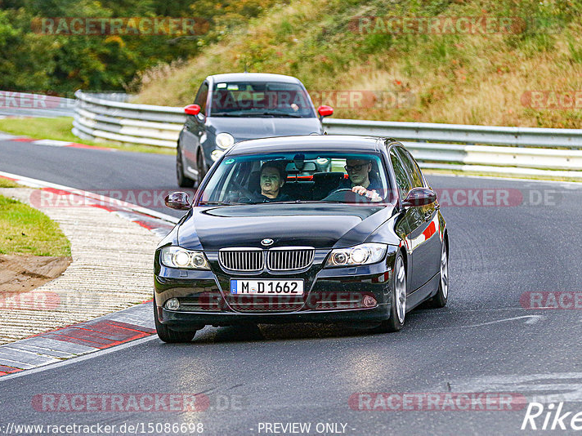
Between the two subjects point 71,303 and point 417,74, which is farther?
point 417,74

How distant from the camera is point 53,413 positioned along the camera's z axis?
13507 millimetres

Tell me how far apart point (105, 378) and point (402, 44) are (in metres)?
53.6

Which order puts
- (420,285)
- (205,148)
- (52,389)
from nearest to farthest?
(52,389)
(420,285)
(205,148)

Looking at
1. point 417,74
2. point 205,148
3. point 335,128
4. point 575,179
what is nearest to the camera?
point 205,148

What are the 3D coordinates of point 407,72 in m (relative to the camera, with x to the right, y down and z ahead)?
(3.24, -4.06, 64.23)

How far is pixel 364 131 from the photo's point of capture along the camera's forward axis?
50.4 m

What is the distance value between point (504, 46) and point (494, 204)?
1128 inches

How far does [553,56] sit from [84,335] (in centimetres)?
4310

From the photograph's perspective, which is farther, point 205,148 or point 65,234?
point 205,148

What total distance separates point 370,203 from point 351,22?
5524 cm

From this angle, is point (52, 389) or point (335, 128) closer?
point (52, 389)

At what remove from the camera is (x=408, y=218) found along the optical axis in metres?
18.7

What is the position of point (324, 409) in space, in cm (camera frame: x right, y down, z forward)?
(18, 107, 1286)

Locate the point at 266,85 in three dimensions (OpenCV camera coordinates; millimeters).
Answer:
(-390, -2148, 37315)

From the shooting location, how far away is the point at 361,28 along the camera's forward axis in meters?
72.3

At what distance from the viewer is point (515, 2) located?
6822 centimetres

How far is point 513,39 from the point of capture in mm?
64657

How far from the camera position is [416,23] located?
70.2 metres

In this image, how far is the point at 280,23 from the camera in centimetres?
7844

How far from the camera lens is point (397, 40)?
6905 cm

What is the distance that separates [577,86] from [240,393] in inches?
1709

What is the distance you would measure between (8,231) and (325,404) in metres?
16.3
